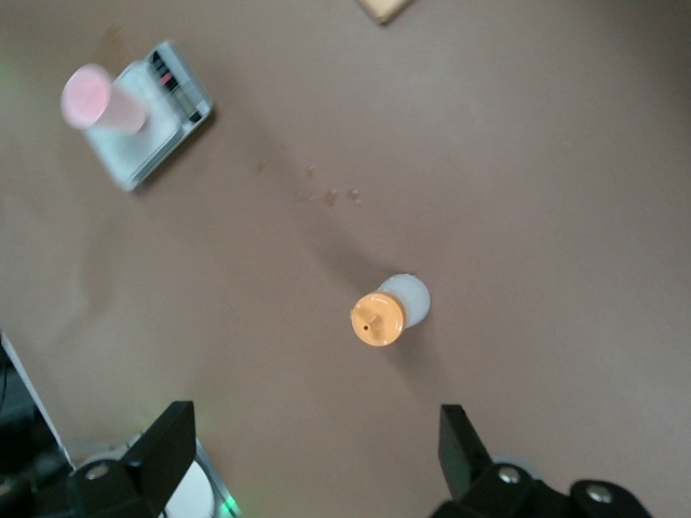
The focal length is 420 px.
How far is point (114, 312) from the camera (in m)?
0.713
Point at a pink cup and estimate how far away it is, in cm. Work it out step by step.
Position in the image: (92, 101)
Edge pixels: (82, 129), (118, 88)
Size in the image = sqrt((118 - 82)**2 + (129 - 88)**2) = 55 px
Actual size ~ 7.3 cm
Depth = focal length * actual size / size in the image = 420 * 7.3 / 55 = 55.7 cm
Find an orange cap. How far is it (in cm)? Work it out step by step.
Position in the image: (378, 315)
Edge pixels: (359, 299), (397, 337)
Size in the image = sqrt((397 - 359)**2 + (337 - 299)**2) = 54 px
Actual size ~ 5.2 cm
Depth = focal length * actual size / size in the image = 420 * 5.2 / 54 = 40.4 cm
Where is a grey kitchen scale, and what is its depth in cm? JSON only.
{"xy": [162, 80], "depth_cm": 64.1}
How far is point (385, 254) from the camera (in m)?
0.572
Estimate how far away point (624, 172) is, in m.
0.485
